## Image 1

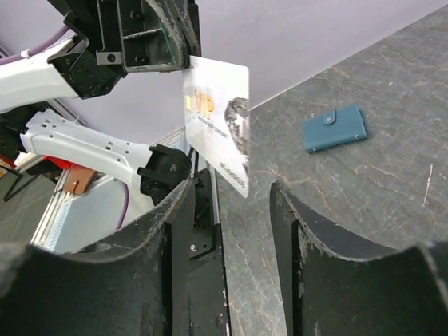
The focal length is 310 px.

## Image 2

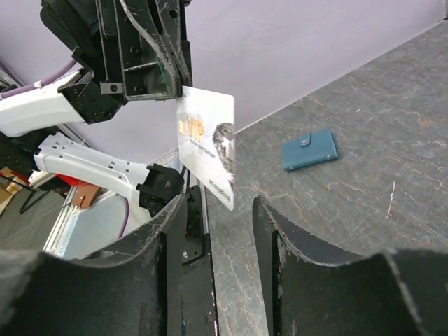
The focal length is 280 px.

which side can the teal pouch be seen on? Right.
